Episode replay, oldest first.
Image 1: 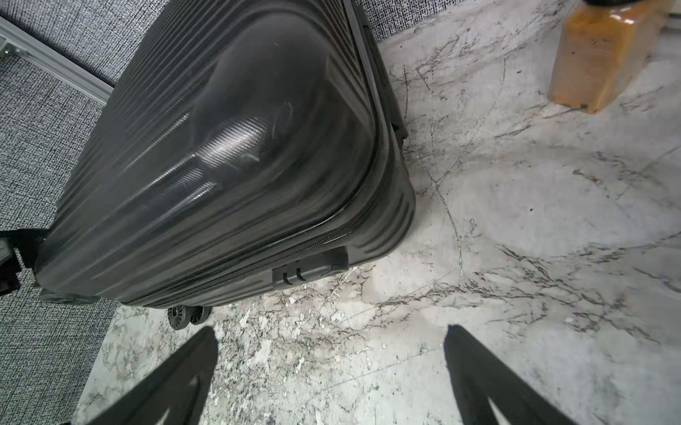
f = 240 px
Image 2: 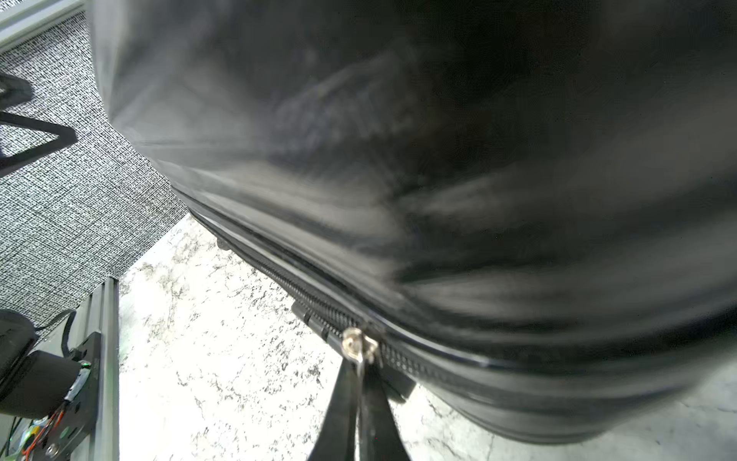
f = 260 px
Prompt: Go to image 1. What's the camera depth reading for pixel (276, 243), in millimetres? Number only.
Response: 180

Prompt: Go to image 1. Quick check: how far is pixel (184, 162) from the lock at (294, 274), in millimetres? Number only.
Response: 138

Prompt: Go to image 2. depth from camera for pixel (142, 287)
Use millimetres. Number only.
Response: 492

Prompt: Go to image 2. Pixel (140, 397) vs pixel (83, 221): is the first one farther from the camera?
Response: No.

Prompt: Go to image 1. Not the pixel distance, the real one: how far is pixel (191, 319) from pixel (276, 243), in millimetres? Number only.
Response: 319

